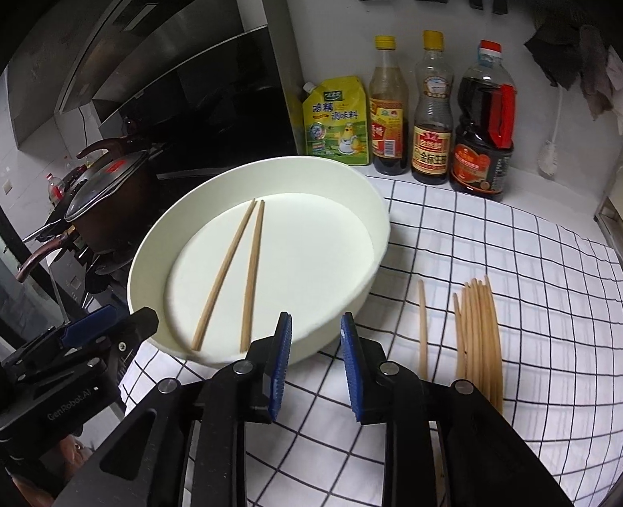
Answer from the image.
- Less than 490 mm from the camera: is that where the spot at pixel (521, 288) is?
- Yep.
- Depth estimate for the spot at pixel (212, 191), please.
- Maybe 342 mm.
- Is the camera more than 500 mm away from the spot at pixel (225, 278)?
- Nope.
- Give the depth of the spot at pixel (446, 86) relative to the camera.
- About 250 mm.
